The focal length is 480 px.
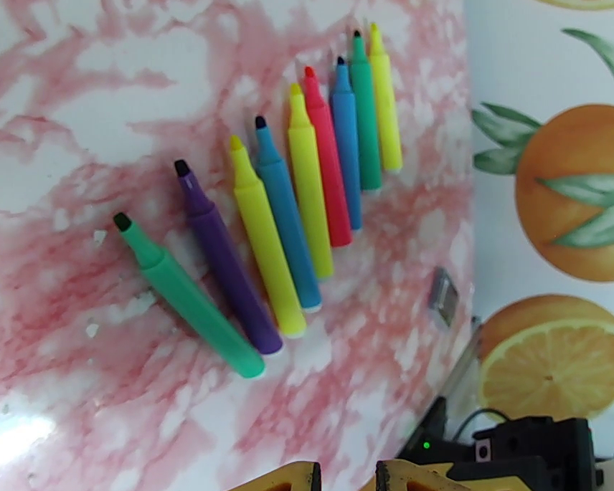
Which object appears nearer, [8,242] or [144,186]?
[8,242]

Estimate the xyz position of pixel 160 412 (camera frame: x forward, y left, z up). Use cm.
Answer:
(21.1, 7.0, -7.8)

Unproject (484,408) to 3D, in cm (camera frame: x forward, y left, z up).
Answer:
(80.5, -31.7, -29.8)

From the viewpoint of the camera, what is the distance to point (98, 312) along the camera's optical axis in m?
0.181

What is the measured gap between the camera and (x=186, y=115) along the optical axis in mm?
211

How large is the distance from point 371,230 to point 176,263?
209mm

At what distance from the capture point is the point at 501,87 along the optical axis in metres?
0.636

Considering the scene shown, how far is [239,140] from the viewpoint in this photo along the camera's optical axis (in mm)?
232

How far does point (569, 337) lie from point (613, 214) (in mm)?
215

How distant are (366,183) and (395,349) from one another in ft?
0.573

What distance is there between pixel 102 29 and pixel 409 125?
315 mm

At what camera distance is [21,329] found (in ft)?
0.494

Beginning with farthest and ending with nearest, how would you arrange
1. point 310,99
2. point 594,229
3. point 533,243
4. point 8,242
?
1. point 533,243
2. point 594,229
3. point 310,99
4. point 8,242

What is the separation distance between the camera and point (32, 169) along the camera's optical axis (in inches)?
5.94

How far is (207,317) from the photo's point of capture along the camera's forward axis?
220 mm

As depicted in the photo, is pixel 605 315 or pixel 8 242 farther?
pixel 605 315

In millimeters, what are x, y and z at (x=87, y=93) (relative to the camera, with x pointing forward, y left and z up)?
(166, 86, 58)

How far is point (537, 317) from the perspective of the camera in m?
0.708

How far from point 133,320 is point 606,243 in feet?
2.170

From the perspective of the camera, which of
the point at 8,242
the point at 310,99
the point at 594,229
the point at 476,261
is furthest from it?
the point at 476,261

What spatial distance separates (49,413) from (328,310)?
0.210 metres

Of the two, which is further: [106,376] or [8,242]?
[106,376]

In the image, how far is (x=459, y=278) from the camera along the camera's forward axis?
615 mm
